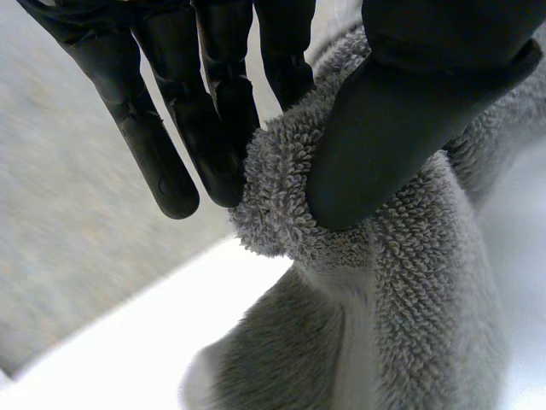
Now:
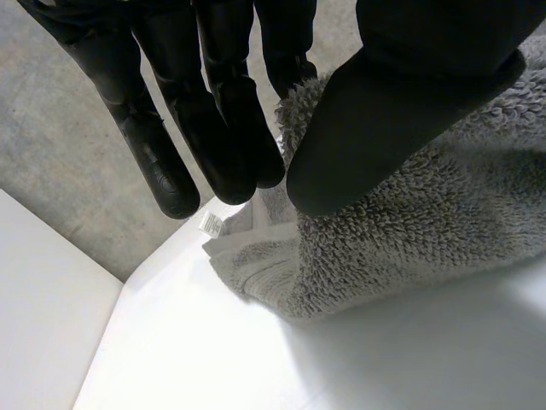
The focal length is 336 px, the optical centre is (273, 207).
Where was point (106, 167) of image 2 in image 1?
[29, 250]
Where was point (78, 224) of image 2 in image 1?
out of view
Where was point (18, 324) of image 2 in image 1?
out of view
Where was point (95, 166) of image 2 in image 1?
[18, 247]
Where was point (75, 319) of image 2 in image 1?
out of view
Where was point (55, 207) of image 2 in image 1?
out of view
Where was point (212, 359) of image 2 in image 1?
out of view
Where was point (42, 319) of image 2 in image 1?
out of view
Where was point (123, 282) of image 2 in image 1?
[9, 377]
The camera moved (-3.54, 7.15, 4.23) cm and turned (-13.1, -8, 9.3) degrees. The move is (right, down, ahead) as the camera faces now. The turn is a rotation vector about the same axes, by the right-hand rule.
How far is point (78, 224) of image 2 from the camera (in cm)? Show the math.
Match in image 1: out of view, so can't triangulate
Depth ≈ 64.5 cm
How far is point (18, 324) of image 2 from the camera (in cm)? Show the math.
Match in image 1: out of view, so can't triangulate
Depth ≈ 42.5 cm
